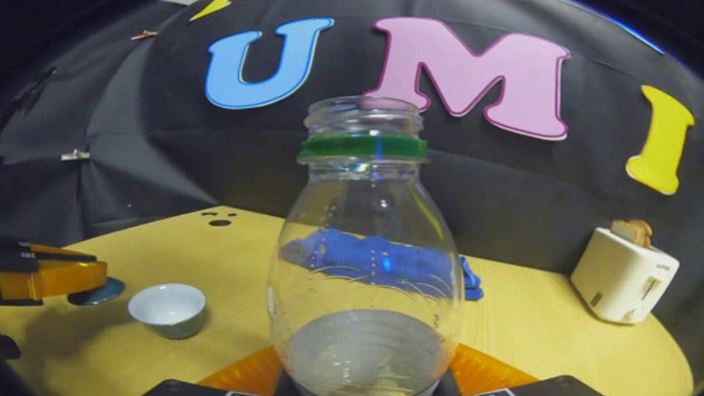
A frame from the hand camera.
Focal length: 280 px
**Determine whether the spot at (476, 82) is positioned farther from the camera than the spot at (468, 189).**
Nope

**Roughly how far is the spot at (533, 93) from the spot at (519, 113) in the actual scene?**
Around 6.1 centimetres

**Pick the nearer of the spot at (469, 223) and the spot at (519, 113).**
The spot at (519, 113)

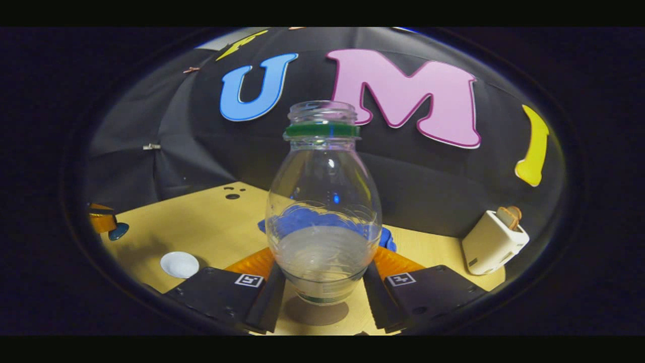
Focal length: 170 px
**Determine whether the spot at (349, 156) is positioned farther from the camera than the spot at (389, 214).**
Nope

**Roughly how far is the spot at (349, 156) from the spot at (421, 172) in the actual scene?**
Around 33.8 centimetres

**Pick the nearer of the spot at (421, 172) and the spot at (204, 213).**
The spot at (421, 172)

